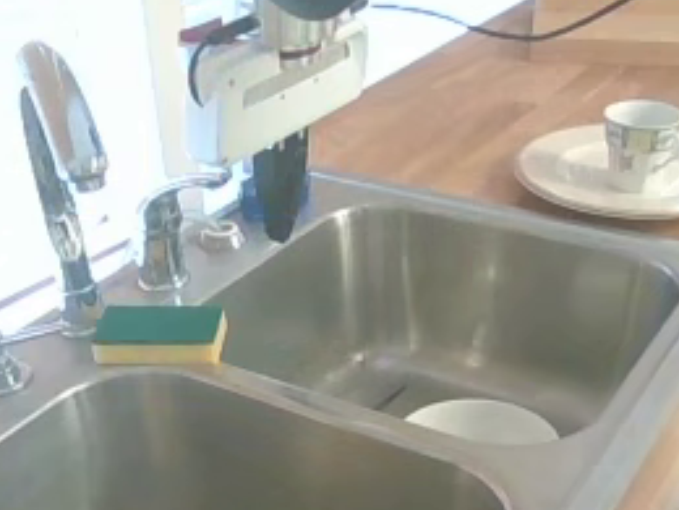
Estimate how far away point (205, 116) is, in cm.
72.7
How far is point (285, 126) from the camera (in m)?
0.794
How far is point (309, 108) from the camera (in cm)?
81.2
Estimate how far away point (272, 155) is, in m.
0.810
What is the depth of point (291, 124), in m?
0.799
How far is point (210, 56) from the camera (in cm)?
71.3
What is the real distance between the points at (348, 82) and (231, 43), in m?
0.146
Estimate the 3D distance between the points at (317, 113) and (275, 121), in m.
0.057
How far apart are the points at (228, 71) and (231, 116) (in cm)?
3.2
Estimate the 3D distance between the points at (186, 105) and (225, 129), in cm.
3.3
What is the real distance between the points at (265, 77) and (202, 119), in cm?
6.2
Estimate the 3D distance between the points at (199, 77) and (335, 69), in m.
0.151
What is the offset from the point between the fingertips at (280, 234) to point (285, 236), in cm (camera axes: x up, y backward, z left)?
-0.4, 1.3, -0.5
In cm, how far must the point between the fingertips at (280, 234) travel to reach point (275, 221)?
2.0
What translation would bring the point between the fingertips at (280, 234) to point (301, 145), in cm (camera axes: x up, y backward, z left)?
6.6, 4.2, -2.0
